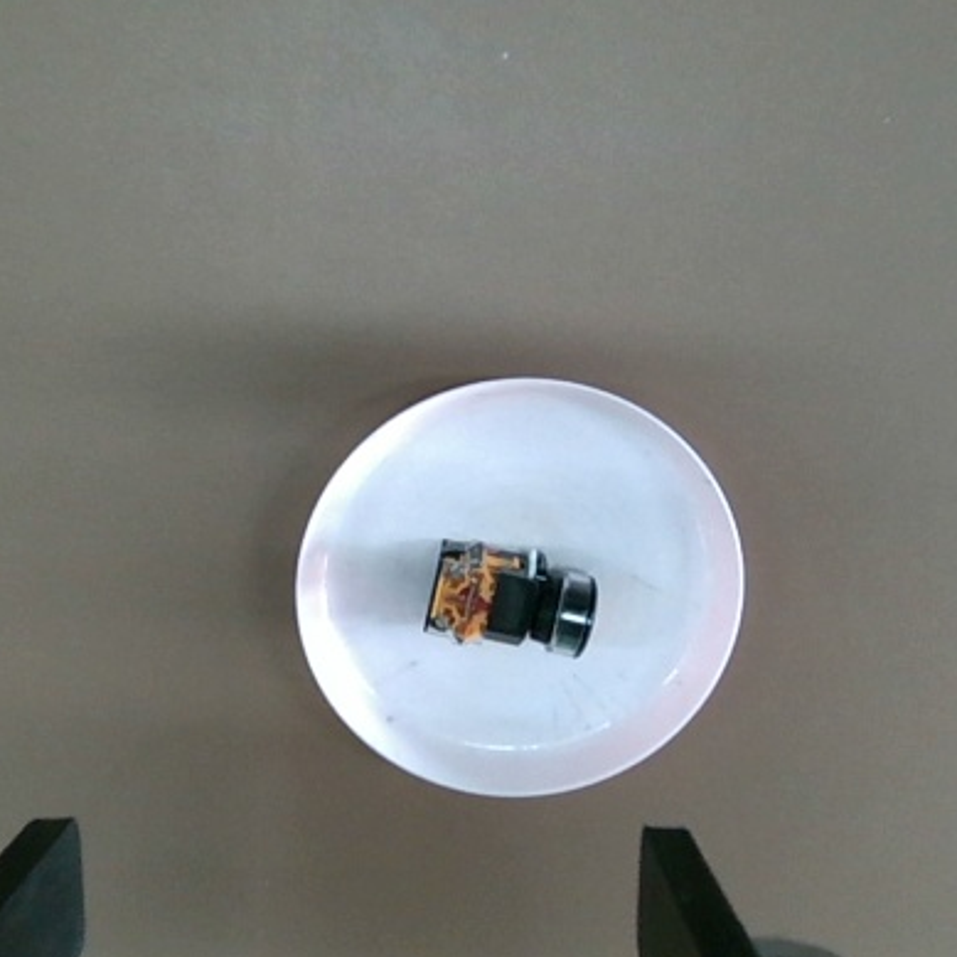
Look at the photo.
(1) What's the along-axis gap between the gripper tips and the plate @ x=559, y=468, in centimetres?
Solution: Still 23.6 centimetres.
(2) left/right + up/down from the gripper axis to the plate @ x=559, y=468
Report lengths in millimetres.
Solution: Move the gripper 66 millimetres right and 47 millimetres up.
